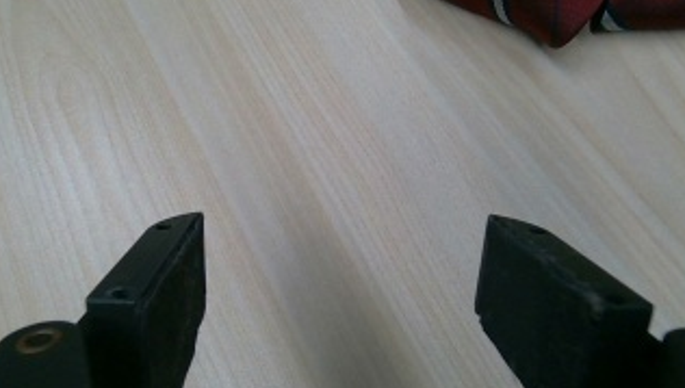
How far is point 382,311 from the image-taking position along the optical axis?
0.152 metres

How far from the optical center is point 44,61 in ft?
0.574

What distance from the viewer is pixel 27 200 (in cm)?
16.0

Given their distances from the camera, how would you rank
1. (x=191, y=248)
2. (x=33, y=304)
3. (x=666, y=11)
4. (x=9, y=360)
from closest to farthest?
(x=9, y=360)
(x=191, y=248)
(x=33, y=304)
(x=666, y=11)

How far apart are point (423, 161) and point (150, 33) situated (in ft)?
0.378

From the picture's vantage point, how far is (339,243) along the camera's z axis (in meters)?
0.158

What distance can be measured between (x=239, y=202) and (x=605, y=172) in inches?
4.88

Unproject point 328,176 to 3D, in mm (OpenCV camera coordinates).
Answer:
(-5, -6, 164)

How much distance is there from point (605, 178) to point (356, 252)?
8.7cm

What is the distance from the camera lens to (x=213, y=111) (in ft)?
0.558

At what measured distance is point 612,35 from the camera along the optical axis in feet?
0.592

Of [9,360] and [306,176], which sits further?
[306,176]

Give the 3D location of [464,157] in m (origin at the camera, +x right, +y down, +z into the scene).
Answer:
(0.041, -0.012, 0.167)

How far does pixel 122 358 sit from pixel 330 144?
0.375ft

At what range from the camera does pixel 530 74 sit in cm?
17.6

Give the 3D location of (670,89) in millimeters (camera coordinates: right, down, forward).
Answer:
(113, -36, 175)

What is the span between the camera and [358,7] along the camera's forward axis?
0.183 metres

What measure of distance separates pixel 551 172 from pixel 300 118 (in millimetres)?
88

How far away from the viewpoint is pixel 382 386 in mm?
146

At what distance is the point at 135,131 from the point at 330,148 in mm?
72

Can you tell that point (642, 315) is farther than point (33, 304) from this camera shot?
No

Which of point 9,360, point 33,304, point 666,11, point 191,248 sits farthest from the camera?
point 666,11

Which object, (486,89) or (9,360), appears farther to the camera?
(486,89)
